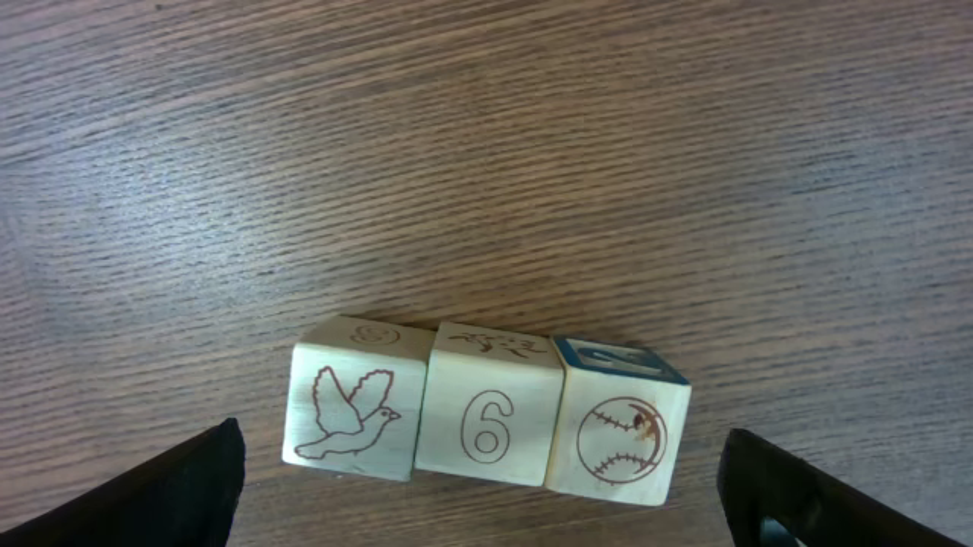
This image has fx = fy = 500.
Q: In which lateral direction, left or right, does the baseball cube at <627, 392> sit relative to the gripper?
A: right
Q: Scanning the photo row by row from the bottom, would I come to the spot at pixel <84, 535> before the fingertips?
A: yes
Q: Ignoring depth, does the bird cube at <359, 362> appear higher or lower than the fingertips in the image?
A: higher
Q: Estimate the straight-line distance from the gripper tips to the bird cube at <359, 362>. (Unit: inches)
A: 1.4 in
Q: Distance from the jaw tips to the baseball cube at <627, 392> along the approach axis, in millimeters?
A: 17 mm
